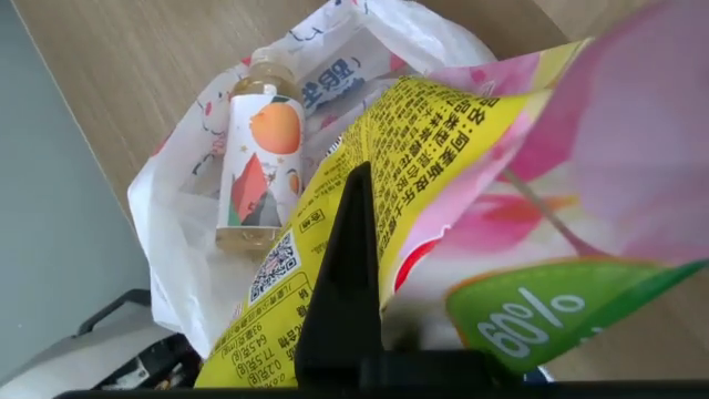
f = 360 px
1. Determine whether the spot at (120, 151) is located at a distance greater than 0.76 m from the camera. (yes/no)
no
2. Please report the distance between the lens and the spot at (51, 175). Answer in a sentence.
Its depth is about 1.038 m.
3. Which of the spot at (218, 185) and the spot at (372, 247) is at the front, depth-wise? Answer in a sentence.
The spot at (372, 247) is the nearer one.
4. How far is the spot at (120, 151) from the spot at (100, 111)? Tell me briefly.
Roughly 0.049 m.
